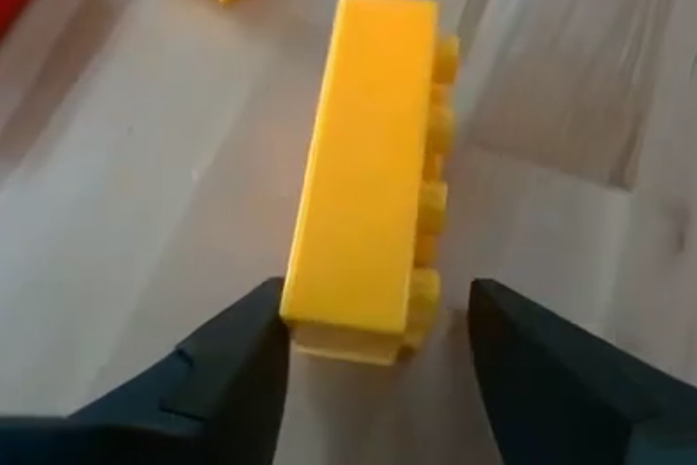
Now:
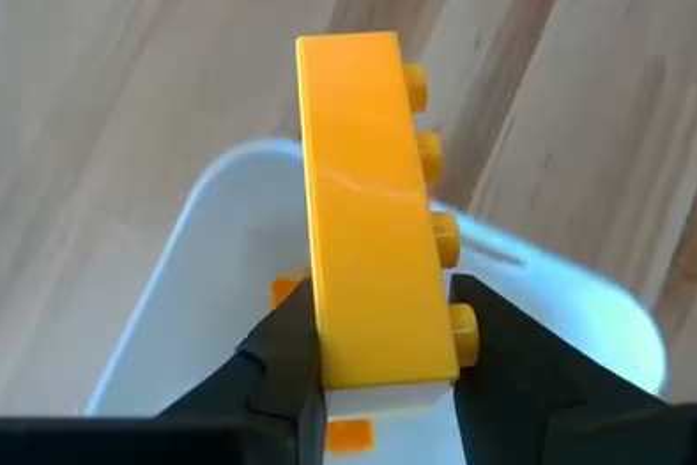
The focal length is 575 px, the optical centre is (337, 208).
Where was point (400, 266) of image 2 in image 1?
moved
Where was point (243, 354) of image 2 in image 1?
on the gripper
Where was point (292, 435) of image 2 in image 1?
on the gripper
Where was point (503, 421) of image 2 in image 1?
on the gripper
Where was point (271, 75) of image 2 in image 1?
out of view
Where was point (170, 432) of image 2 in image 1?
on the gripper
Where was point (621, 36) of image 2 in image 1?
out of view
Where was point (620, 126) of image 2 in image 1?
out of view
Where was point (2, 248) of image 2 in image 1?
out of view
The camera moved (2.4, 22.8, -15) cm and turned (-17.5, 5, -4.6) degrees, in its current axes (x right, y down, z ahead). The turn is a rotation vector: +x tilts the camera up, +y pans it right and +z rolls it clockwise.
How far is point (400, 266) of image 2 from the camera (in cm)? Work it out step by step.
In image 1: it moved, so can't triangulate
Depth ≈ 8.7 cm
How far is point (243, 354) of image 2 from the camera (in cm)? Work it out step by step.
In image 1: it moves with the camera, so can't triangulate
Depth ≈ 7.3 cm
